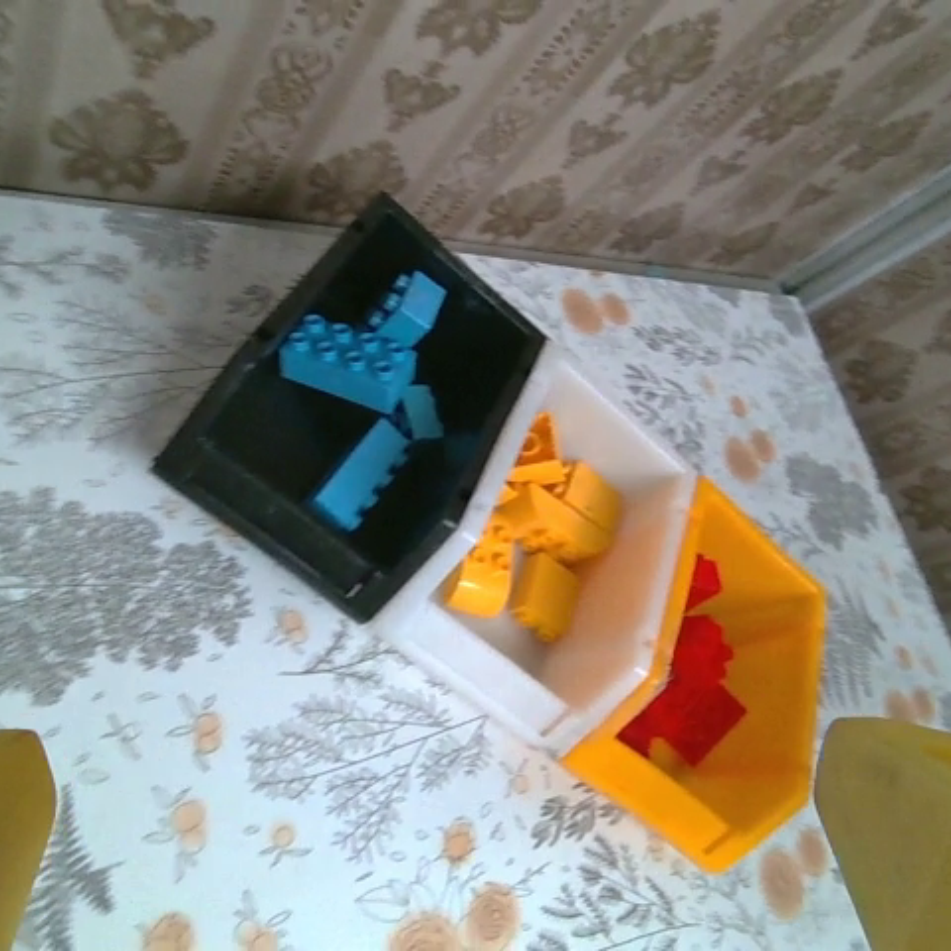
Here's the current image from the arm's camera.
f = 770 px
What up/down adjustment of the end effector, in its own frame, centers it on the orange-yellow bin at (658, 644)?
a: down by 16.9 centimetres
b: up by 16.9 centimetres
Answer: a
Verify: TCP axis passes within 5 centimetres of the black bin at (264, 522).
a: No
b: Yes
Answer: a
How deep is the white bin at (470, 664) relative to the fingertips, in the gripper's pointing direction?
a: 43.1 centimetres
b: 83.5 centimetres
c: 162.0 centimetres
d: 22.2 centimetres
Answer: d
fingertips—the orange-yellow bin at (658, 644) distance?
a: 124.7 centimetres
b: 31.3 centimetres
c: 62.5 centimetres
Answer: b
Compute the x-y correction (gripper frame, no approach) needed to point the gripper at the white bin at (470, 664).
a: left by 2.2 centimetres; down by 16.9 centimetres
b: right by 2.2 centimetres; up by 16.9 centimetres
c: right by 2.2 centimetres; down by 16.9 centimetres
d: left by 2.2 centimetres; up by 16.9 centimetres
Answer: c
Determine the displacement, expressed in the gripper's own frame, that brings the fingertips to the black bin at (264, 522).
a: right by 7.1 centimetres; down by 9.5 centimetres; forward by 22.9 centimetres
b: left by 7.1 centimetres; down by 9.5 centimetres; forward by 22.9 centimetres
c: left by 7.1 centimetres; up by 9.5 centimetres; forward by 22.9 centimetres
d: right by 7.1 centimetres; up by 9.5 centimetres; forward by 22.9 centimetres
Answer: b
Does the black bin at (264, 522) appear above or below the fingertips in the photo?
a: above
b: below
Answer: a
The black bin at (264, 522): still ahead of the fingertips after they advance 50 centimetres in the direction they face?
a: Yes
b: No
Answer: b
